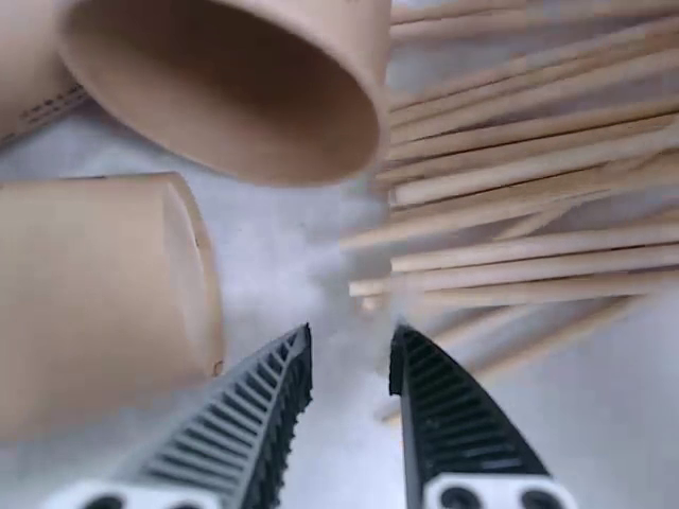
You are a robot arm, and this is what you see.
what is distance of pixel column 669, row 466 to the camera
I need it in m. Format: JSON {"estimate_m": 0.140}
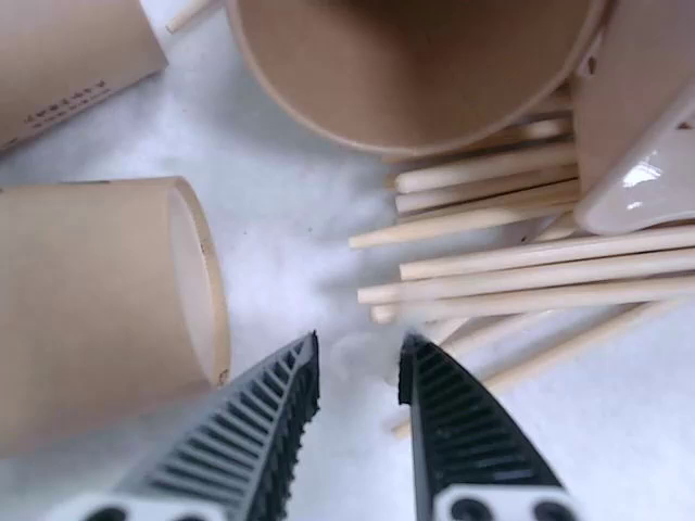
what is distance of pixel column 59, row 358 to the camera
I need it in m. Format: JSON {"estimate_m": 0.132}
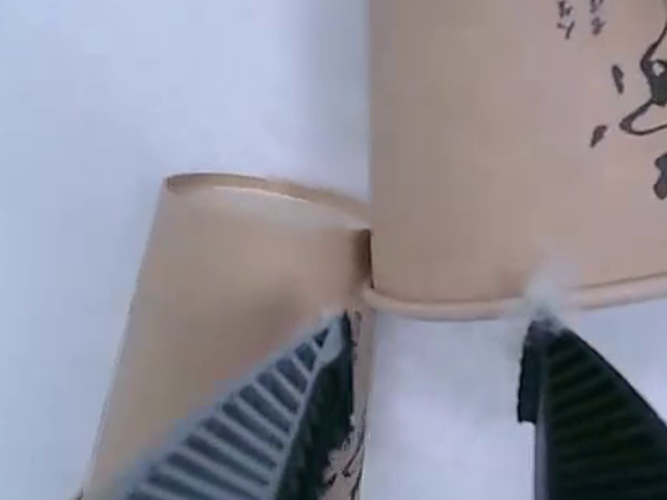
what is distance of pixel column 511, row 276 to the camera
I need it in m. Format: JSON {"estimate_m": 0.117}
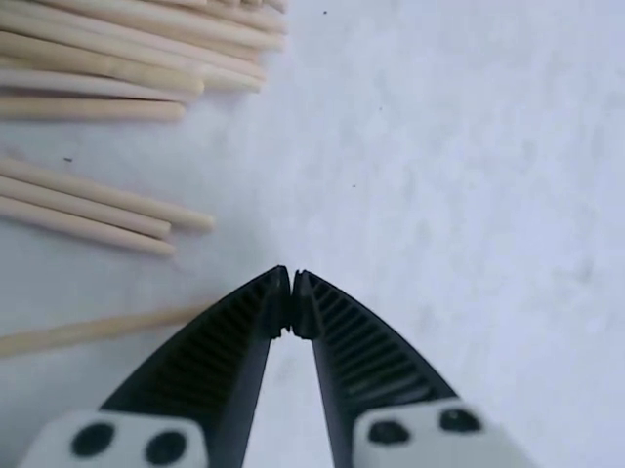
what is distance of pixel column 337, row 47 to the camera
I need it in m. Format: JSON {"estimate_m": 0.177}
